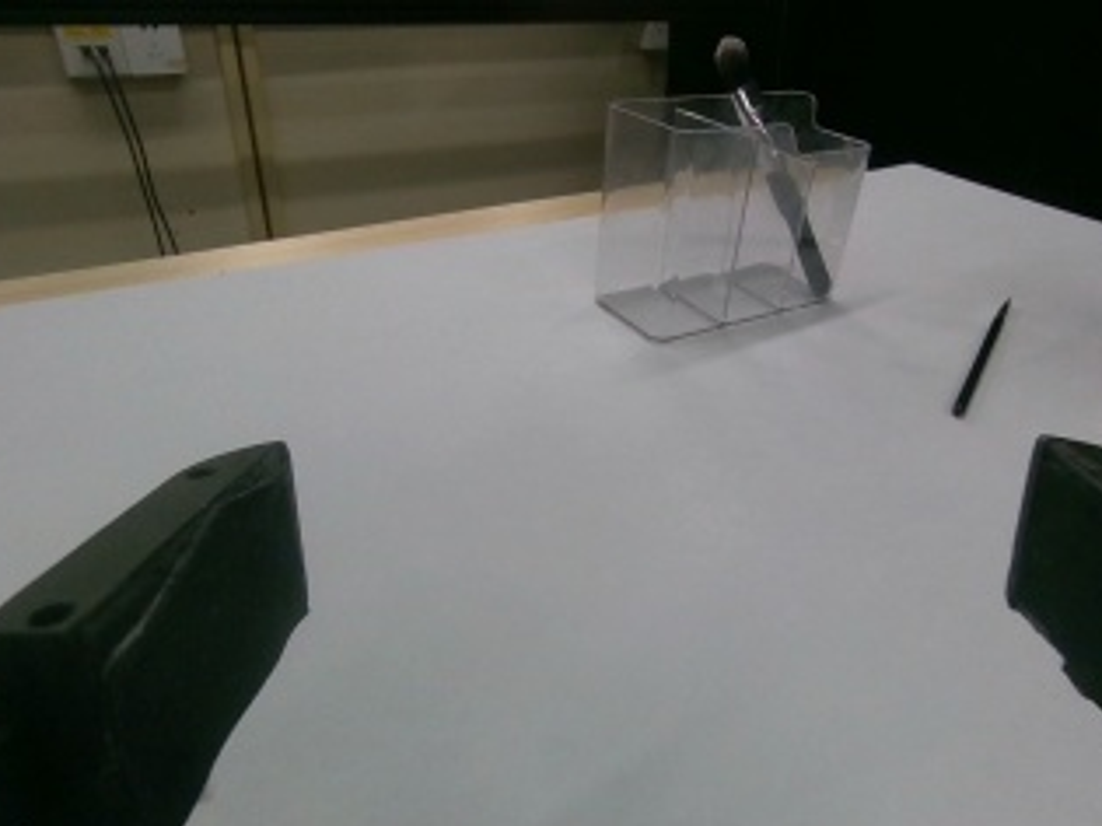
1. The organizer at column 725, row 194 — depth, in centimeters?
34.2 cm
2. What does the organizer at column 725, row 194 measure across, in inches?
5.2 in
